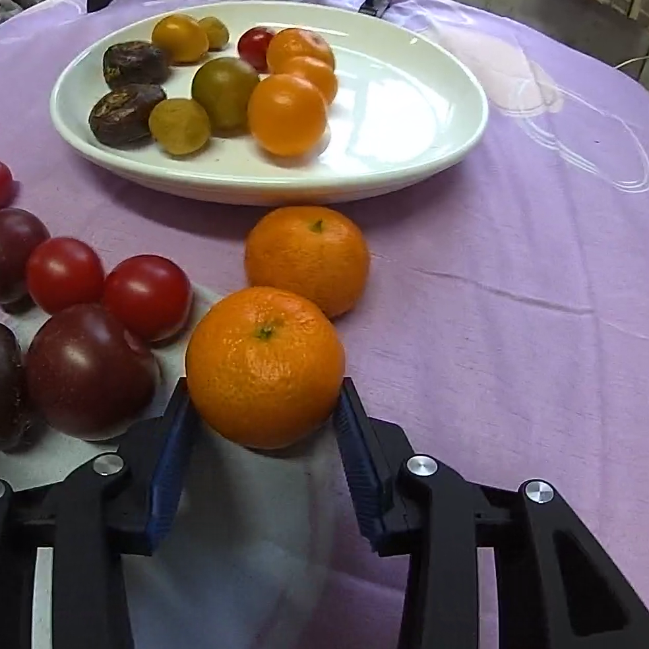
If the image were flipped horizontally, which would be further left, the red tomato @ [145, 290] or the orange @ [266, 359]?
the orange

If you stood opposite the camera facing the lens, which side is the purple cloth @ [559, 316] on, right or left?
left

